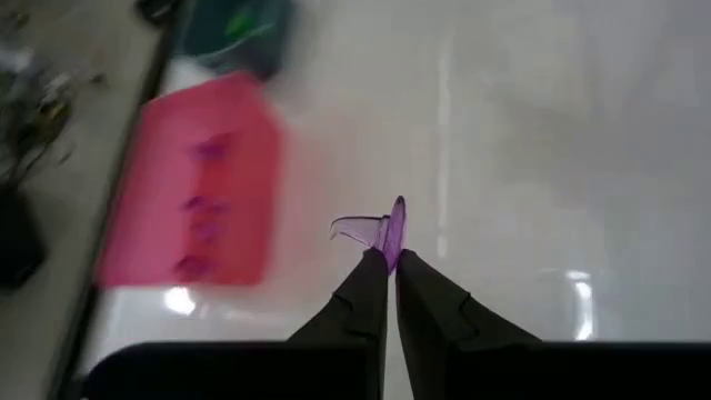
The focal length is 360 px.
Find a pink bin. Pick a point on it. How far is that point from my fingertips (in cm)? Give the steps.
Where the fingertips would meet: at (392, 266), depth ~ 11.0 cm
Pink bin: at (190, 183), depth ~ 37.4 cm
Forward = object depth - fingertip depth = 37.4 - 11.0 = 26.4 cm
Right of the fingertips ~ -18.6 cm
Down from the fingertips ~ -3.9 cm
Straight-line distance = sqrt(forward**2 + right**2 + down**2) = sqrt(26.4**2 + (-18.6)**2 + (-3.9)**2) = 32.5 cm
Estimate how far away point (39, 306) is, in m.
1.752
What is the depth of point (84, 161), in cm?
205.7
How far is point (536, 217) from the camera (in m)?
0.242
